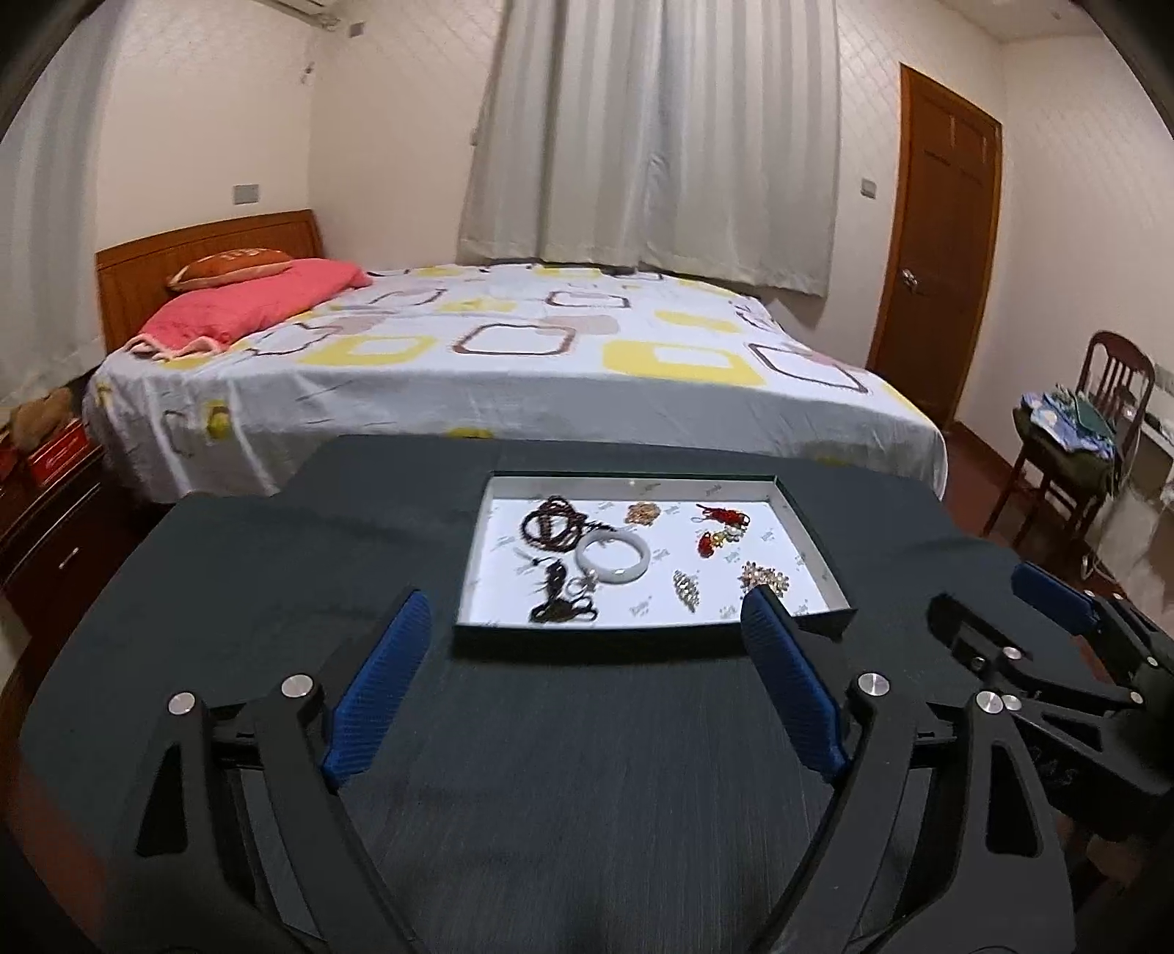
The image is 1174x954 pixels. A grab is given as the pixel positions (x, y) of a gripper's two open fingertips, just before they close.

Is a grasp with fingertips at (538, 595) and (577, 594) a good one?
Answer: No

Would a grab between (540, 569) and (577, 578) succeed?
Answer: Yes

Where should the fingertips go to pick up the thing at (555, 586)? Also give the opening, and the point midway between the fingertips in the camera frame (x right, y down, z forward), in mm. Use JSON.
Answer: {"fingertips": [[535, 578], [577, 581]], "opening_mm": 36, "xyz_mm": [-28, 91, 384]}

